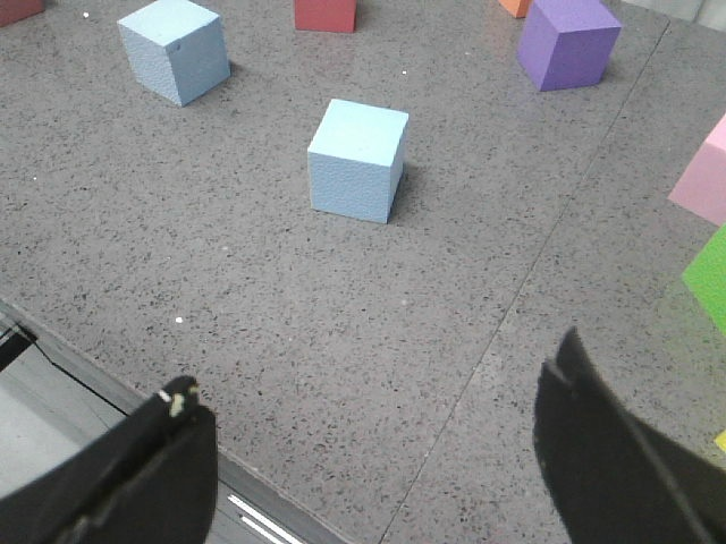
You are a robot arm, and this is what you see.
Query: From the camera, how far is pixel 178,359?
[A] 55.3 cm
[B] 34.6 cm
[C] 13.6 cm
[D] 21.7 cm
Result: B
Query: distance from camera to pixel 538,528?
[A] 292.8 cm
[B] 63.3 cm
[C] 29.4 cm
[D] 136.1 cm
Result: C
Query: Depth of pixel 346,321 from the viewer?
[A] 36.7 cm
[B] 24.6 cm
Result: A
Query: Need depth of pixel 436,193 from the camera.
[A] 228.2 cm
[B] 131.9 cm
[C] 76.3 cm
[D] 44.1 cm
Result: D
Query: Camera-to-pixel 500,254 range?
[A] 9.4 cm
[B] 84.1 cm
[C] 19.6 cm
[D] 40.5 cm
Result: D
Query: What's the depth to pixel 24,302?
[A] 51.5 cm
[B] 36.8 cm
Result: B
